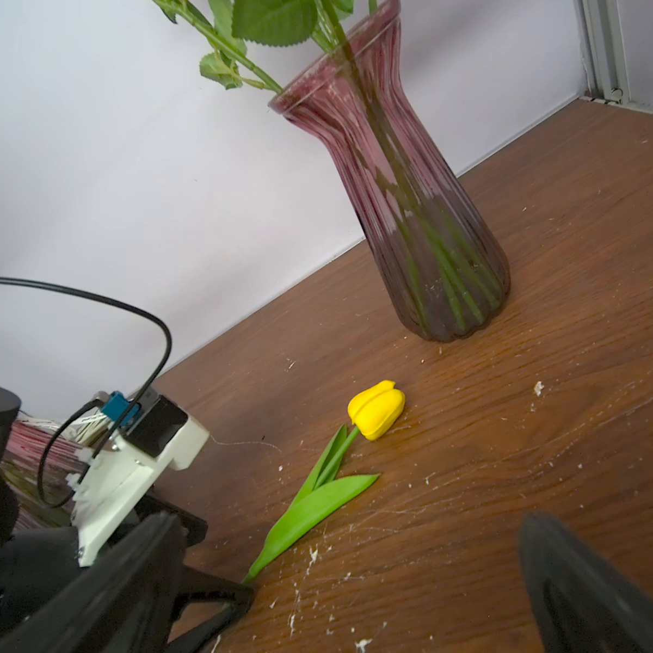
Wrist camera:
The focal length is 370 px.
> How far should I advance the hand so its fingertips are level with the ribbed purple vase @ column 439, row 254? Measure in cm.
20.4
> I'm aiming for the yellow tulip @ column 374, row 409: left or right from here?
right
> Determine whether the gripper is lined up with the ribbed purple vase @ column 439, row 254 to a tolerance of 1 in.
No
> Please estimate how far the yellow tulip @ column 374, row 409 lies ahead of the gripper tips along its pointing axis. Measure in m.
0.169
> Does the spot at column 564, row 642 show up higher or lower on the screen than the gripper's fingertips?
Lower
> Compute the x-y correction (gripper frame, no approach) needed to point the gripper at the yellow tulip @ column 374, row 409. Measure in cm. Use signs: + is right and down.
(3.1, 9.4)
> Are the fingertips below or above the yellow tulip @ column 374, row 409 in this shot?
Below
